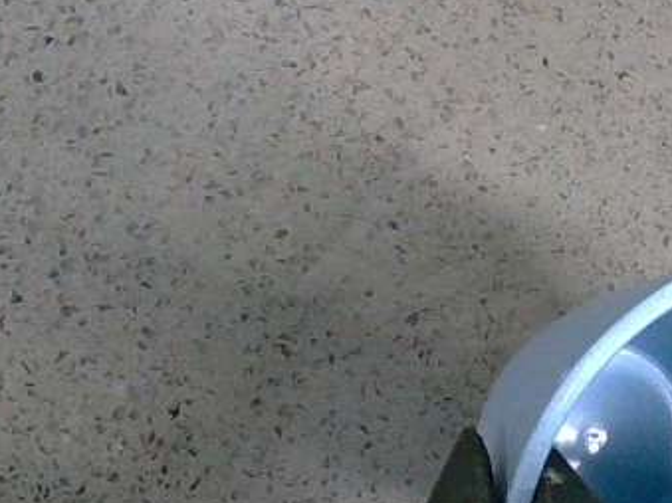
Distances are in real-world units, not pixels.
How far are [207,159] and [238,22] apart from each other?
0.123 ft

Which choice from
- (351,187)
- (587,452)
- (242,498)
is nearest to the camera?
(587,452)

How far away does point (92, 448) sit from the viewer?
178 mm

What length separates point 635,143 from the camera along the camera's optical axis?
0.23m

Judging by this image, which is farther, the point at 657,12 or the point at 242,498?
the point at 657,12

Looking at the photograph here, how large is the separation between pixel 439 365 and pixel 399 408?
0.02 metres

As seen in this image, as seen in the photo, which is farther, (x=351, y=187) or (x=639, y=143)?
(x=639, y=143)

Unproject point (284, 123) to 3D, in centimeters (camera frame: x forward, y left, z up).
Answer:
(20.5, 1.2, 3.2)

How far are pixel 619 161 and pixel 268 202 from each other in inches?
4.10

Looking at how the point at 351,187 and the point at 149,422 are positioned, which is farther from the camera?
the point at 351,187

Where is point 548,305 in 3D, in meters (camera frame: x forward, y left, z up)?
(0.212, -0.058, -0.015)

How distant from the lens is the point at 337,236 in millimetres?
202

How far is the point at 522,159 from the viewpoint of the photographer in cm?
22.0

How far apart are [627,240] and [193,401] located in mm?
128

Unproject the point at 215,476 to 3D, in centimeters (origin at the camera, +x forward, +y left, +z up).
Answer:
(18.3, 2.8, -5.2)

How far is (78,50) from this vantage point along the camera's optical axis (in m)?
0.20

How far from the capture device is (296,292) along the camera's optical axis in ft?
0.65

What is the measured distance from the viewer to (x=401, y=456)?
19.4 cm

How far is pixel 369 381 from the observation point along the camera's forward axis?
19.6 centimetres

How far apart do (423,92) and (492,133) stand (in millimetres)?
22

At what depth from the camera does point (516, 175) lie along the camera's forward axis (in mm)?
218

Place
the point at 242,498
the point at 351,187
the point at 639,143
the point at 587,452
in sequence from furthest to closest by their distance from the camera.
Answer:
the point at 639,143, the point at 351,187, the point at 242,498, the point at 587,452
